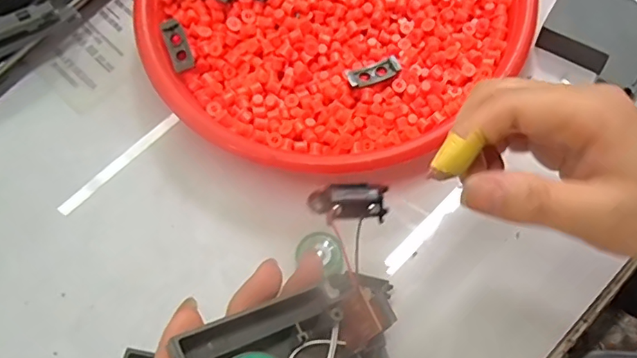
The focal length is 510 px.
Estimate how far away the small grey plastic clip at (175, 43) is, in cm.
32.4
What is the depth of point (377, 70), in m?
0.32
